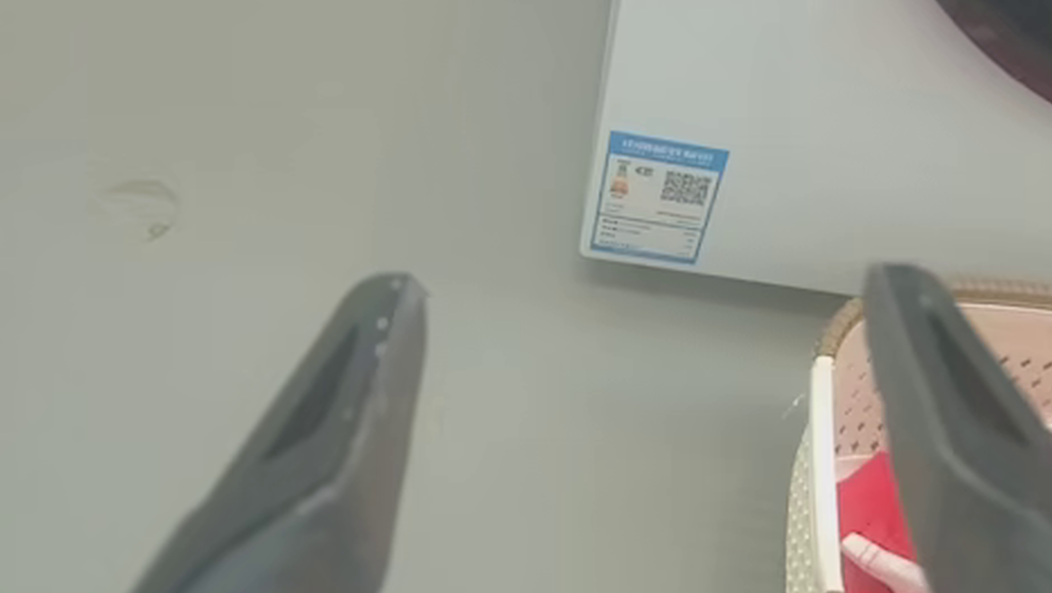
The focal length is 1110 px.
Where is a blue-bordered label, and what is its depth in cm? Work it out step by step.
Pixel: (658, 190)
Edge pixels: (600, 190), (709, 210)
Span in the image = sqrt((709 - 600)^2 + (210 - 190)^2) = 111 px
Physical span ≈ 6.5 cm
Distance = focal length * physical span / span in the image = 1110 * 6.5 / 111 = 65.0 cm
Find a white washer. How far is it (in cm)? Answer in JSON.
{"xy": [818, 140], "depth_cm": 60.3}
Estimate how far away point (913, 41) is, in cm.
54.1
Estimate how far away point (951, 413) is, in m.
0.083
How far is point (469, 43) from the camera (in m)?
0.844
